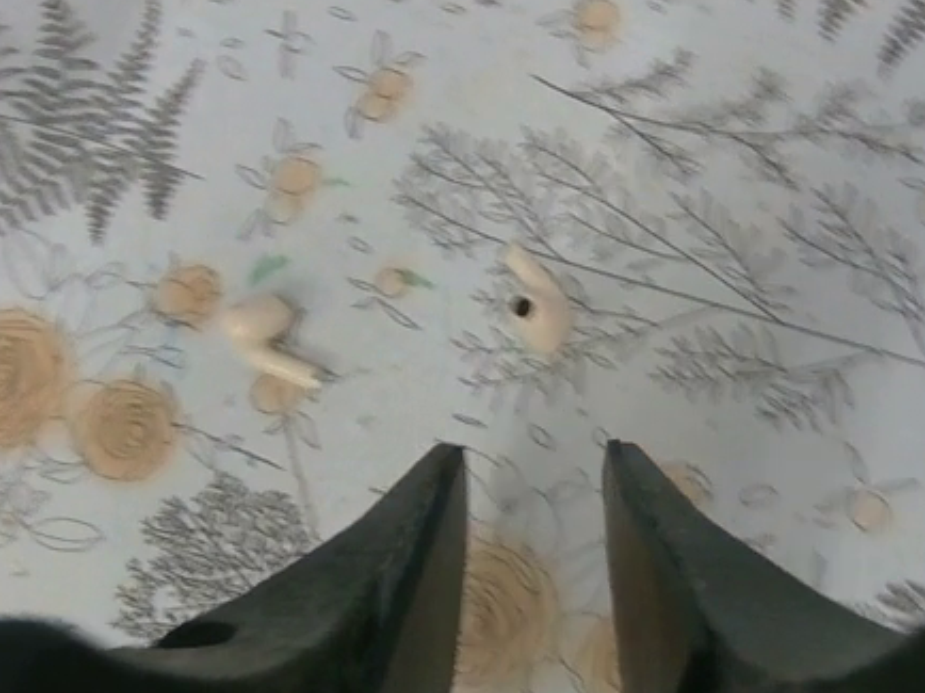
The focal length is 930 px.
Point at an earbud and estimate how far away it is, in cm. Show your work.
Pixel: (256, 318)
Opposite edges: (248, 298), (284, 378)
Size in the image = sqrt((284 - 248)^2 + (378 - 298)^2) = 88 px
Physical size: about 2.2 cm
Distance from the camera = focal length * physical size / size in the image = 930 * 2.2 / 88 = 23.3 cm
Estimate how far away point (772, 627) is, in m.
0.076
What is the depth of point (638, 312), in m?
0.235
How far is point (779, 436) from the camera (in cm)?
22.4
